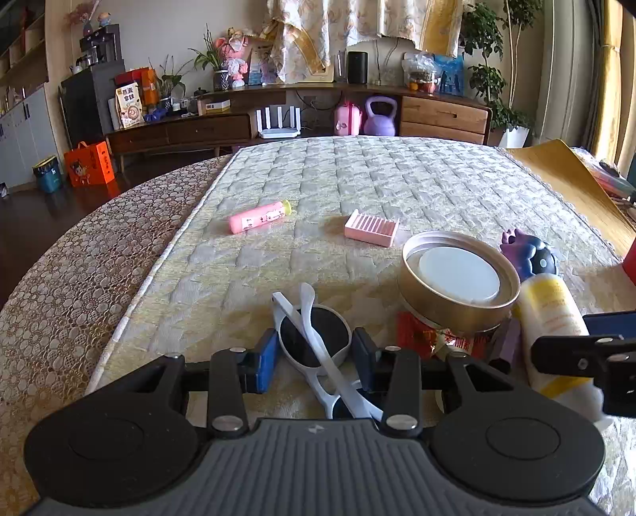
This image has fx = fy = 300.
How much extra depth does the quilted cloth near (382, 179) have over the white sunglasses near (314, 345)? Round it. It's 22 centimeters deeper.
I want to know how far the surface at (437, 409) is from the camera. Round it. 13 centimeters from the camera.
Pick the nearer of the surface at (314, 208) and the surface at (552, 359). The surface at (552, 359) is closer.
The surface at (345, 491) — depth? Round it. The camera is 4 centimeters from the surface at (345, 491).
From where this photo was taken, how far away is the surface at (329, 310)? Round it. It's about 16 centimeters away.
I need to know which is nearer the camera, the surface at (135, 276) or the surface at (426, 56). It's the surface at (135, 276).
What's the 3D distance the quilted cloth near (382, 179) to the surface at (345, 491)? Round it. Straight line: 36 centimeters.
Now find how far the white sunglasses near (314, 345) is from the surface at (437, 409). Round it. 7 centimeters
